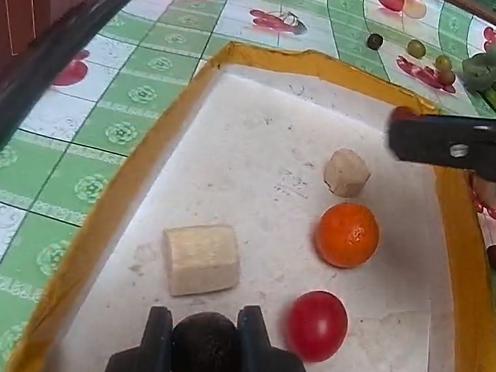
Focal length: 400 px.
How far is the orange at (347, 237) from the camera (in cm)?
21.5
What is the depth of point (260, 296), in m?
0.197
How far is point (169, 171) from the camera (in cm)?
23.9
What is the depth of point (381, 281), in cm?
21.2
